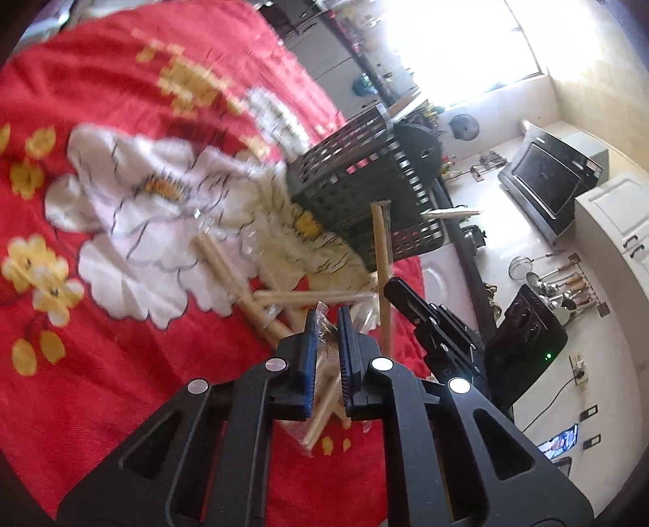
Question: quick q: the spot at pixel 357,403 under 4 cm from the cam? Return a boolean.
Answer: false

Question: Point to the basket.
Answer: 357,191

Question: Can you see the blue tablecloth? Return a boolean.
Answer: false

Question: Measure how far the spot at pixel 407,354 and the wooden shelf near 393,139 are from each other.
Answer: I'd need a view that shows the wooden shelf, and this one doesn't.

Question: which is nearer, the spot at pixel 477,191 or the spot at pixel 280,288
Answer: The spot at pixel 280,288 is closer.

